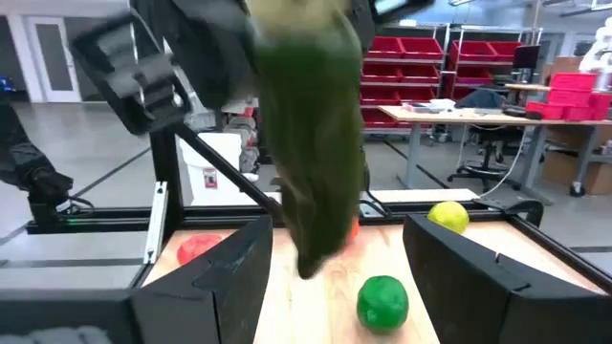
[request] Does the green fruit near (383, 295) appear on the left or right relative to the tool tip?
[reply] Right
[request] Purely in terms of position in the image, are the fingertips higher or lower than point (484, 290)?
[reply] Higher
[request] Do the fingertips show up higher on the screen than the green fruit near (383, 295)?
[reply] Yes
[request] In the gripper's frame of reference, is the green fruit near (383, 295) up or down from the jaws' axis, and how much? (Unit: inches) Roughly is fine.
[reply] Down by 9 inches
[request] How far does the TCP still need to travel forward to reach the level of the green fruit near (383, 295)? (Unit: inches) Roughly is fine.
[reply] 8 inches
